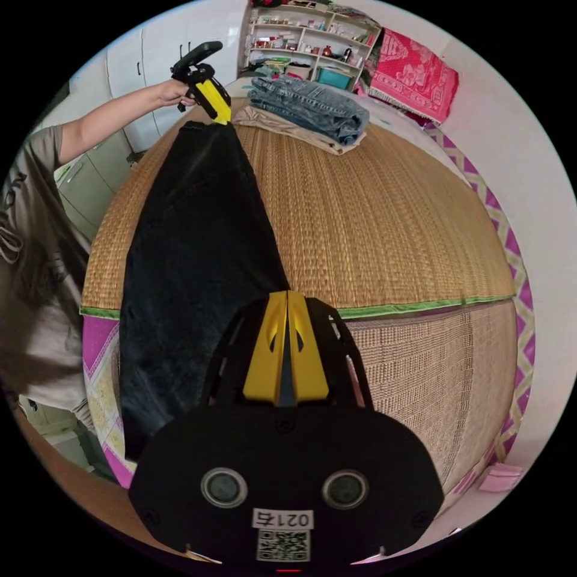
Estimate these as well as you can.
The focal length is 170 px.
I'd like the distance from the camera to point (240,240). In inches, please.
13.4

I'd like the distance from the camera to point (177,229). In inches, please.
12.7

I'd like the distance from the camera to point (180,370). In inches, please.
10.3

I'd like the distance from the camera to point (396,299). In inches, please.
15.2

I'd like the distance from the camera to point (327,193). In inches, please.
16.9

